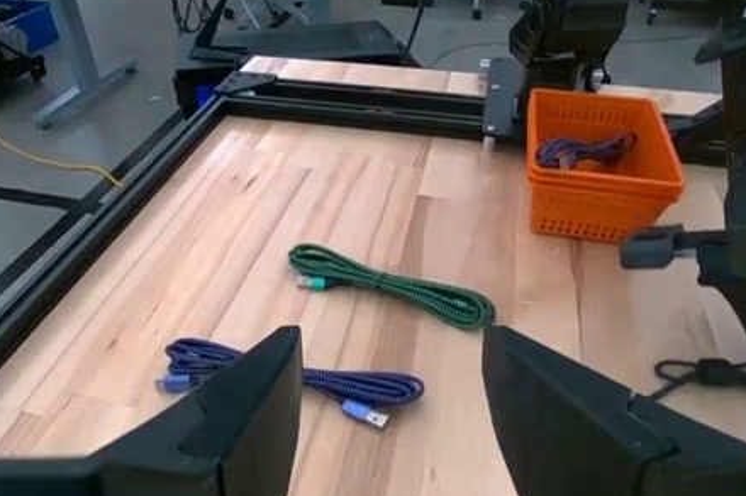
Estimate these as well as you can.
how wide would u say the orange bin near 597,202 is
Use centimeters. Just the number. 11.6
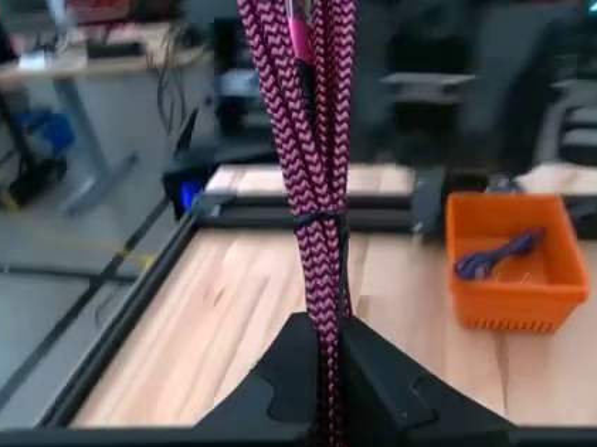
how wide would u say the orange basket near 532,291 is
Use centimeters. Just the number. 11.7
